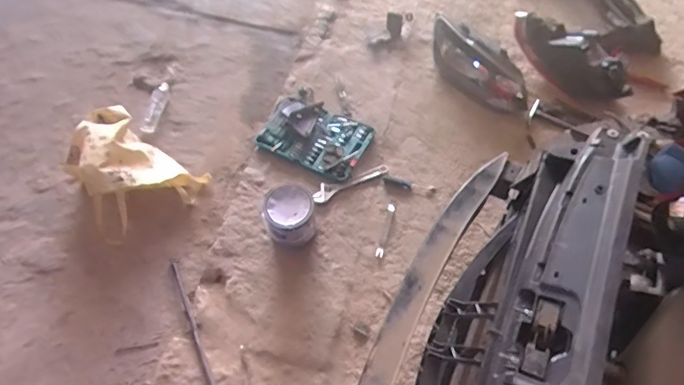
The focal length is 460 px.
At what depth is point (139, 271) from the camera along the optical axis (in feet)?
5.14

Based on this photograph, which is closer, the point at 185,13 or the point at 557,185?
the point at 557,185

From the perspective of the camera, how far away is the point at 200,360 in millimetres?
1385

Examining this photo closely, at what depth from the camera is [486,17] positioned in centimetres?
229.1

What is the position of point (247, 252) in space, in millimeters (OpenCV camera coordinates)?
(-326, 207, 1581)

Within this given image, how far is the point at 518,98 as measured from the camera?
1927 mm

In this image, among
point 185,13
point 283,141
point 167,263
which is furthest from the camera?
point 185,13

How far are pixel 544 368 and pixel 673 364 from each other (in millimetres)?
277

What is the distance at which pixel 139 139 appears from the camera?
1.78 m

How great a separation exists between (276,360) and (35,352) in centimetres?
72.7

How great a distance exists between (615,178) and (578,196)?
67 millimetres

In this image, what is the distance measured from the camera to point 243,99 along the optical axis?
75.34 inches

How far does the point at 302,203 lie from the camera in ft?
4.80

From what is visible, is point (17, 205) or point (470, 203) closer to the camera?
point (470, 203)

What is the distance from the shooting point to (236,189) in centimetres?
172.4

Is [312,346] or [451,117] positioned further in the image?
[451,117]

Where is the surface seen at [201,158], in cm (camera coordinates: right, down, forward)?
(-61.1, -14.6, 200.4)

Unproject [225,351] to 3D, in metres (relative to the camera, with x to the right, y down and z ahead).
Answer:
(-0.344, 0.470, 1.365)

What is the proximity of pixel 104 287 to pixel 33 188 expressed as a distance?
19.92 inches

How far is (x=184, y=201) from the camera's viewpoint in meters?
1.69

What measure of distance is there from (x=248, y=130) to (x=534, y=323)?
1527 mm

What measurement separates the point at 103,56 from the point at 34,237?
3.288 feet

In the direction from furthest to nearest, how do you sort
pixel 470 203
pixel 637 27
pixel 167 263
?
pixel 637 27
pixel 167 263
pixel 470 203
